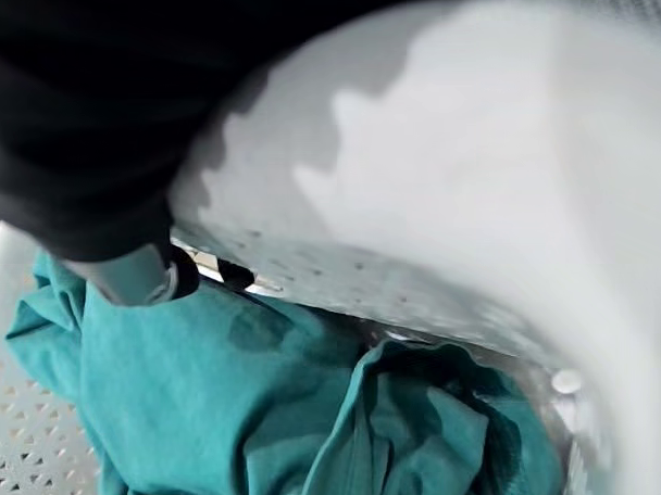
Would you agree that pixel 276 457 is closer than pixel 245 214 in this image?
No

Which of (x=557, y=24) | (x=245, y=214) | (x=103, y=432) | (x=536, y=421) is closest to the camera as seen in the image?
(x=557, y=24)

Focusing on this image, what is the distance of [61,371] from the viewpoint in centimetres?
18.1

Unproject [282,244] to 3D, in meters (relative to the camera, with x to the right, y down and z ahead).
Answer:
(-0.010, -0.001, 0.069)

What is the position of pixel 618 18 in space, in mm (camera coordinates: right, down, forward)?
(28, -23, 34)

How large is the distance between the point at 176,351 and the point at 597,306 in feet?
0.474

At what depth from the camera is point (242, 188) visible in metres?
0.062

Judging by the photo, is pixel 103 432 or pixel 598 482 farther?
pixel 103 432

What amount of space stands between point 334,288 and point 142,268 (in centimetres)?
4.6

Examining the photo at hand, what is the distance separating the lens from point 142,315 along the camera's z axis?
15.2cm

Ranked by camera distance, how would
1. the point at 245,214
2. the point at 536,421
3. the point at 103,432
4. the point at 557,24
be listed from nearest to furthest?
the point at 557,24 < the point at 245,214 < the point at 536,421 < the point at 103,432

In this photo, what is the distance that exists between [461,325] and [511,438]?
0.063 metres

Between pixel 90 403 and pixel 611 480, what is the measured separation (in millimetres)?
190

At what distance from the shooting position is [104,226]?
63mm

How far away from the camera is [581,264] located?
1.70 inches

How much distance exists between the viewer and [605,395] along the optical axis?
0.048 m

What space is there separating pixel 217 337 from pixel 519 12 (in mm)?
133

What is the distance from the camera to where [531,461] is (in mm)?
109

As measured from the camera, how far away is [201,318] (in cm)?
14.0

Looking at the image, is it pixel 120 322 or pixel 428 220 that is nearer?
pixel 428 220

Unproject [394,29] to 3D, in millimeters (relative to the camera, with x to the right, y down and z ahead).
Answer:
(8, -27, 45)

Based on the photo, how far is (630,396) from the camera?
44 mm
